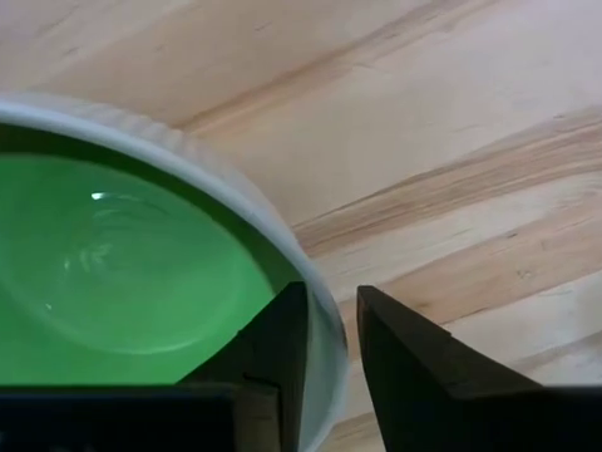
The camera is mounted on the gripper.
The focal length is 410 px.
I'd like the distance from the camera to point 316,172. about 153mm
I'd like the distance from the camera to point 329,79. about 137mm
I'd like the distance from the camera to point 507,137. about 154mm
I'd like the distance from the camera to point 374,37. about 132mm
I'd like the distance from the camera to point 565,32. about 138mm
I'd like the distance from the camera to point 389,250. about 174mm
